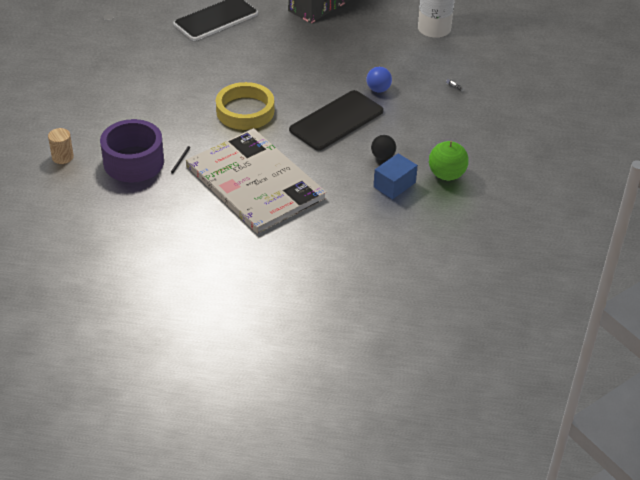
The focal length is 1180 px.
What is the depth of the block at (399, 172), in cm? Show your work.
Physical span ≈ 6.7 cm
Edges: (377, 188), (413, 163)
Span in the image = √((413 − 377)² + (188 − 163)²) = 44 px
Distance from the camera = focal length × physical span / span in the image = 1180 × 6.7 / 44 = 179.7 cm
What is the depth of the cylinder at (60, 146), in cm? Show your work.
Physical span ≈ 5.6 cm
Edges: (57, 128), (63, 163)
Span in the image = √((63 − 57)² + (163 − 128)²) = 36 px
Distance from the camera = focal length × physical span / span in the image = 1180 × 5.6 / 36 = 183.6 cm
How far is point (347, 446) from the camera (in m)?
1.47
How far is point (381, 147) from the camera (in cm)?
183.7
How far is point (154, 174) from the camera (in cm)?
182.5
